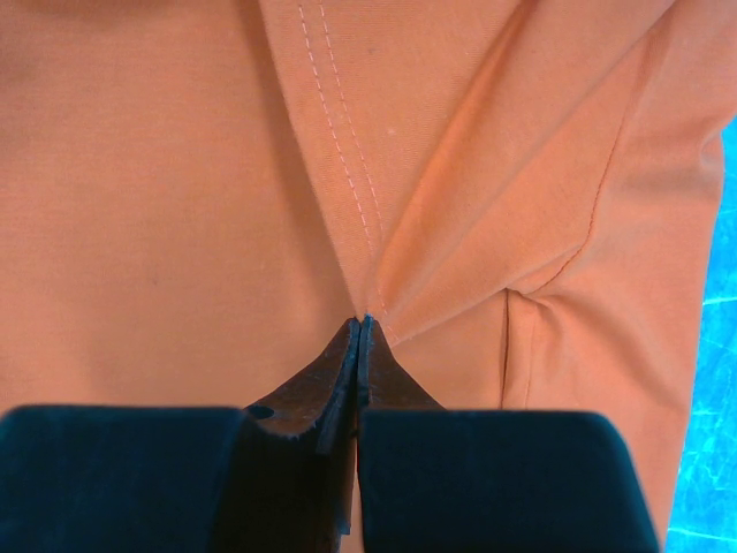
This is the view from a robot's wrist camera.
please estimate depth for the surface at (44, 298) 6.2 inches
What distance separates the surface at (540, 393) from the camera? 7.9 inches
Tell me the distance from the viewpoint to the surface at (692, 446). 9.8 inches
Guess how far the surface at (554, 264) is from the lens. 7.3 inches
